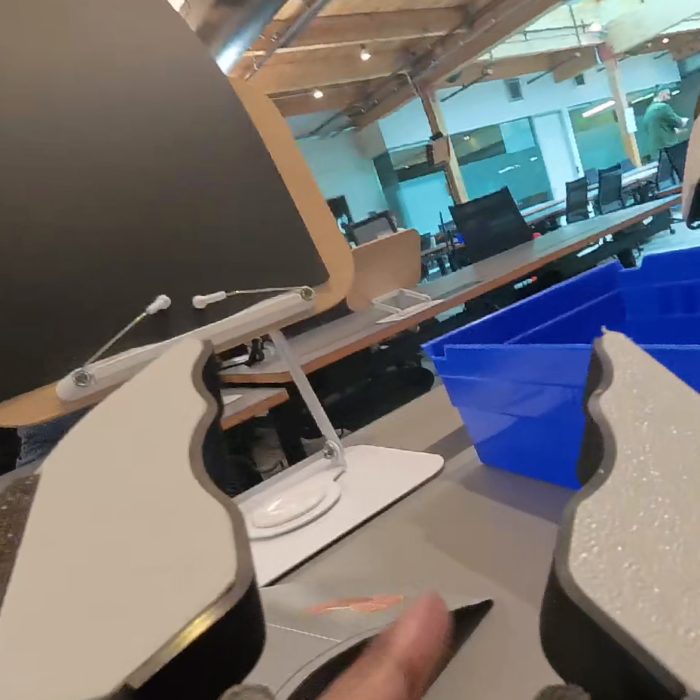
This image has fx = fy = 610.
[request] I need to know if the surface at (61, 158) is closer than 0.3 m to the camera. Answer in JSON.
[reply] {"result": false}
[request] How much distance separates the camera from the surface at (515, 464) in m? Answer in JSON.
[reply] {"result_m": 0.41}
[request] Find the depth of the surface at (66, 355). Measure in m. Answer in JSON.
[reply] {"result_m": 0.46}
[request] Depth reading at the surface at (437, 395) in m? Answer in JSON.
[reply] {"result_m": 0.69}
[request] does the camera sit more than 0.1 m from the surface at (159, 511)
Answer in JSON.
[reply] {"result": false}
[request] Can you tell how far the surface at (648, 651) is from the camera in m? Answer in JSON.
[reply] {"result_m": 0.06}
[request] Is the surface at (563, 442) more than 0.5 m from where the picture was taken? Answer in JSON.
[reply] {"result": false}
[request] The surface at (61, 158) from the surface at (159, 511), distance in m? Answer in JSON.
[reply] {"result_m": 0.50}
